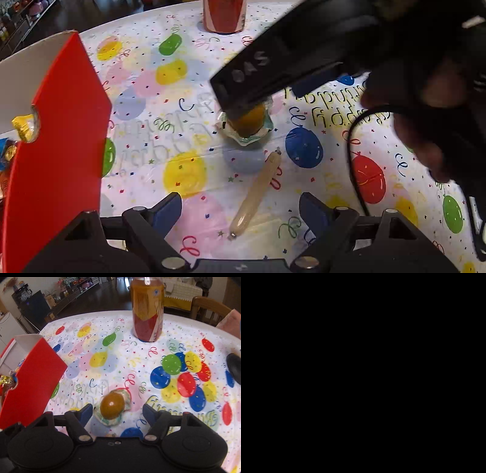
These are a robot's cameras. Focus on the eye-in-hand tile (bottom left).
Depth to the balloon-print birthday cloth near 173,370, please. ~20.9 cm
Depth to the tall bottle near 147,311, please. ~18.4 cm
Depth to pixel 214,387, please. ~17.3 cm
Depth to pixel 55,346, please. ~32.1 cm
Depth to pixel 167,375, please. ~20.7 cm
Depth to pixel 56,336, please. ~34.8 cm
